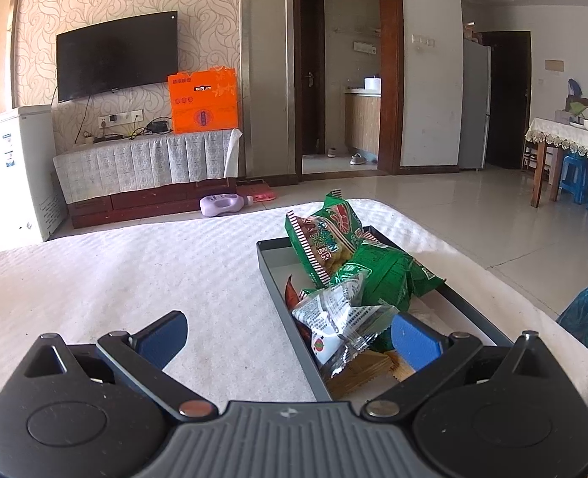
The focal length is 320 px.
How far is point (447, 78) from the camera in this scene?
287.0 cm

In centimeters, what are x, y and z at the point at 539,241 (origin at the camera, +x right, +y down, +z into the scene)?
(179.2, 1.4, 178.5)

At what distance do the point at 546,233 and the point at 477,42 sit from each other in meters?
2.675

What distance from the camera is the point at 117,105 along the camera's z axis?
6.731 ft

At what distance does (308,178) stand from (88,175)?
1.940 meters

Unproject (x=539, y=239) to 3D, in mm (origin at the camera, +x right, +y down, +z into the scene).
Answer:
(1824, 2, 1812)

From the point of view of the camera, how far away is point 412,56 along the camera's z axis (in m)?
2.654

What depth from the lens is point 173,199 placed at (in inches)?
82.21

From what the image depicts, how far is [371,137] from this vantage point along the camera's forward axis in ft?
11.782

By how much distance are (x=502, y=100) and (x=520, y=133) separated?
58.4 cm

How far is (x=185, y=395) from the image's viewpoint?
2.51 inches

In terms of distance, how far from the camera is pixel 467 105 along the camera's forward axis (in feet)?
10.279

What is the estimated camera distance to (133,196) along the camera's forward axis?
78.30 inches

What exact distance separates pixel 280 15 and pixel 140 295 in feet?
8.524

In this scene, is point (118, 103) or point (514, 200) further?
point (514, 200)

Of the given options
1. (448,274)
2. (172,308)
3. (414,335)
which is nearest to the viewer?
(414,335)

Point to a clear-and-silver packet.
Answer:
[342, 322]
